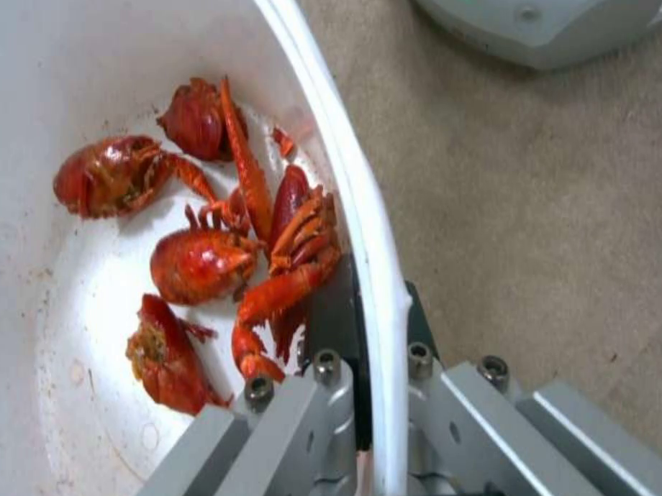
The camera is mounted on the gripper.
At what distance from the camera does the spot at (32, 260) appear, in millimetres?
204 millimetres

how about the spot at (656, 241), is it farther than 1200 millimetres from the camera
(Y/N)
N

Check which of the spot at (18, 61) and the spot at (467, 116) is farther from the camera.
the spot at (467, 116)

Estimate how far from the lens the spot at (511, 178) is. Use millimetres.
630 millimetres

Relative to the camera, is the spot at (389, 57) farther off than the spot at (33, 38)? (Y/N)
Y

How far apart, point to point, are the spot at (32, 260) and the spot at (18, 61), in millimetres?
83 millimetres

